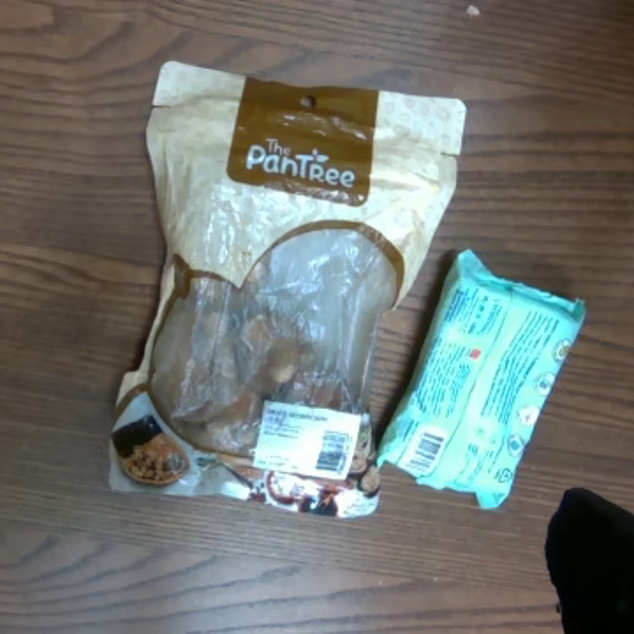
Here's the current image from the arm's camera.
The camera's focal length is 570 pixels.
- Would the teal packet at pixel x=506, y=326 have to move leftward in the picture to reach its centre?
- yes
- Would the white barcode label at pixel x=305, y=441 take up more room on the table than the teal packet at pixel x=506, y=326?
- no
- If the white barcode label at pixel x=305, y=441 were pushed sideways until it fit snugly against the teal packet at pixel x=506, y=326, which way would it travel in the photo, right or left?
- right
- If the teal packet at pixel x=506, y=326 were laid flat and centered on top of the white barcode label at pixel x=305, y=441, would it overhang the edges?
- yes
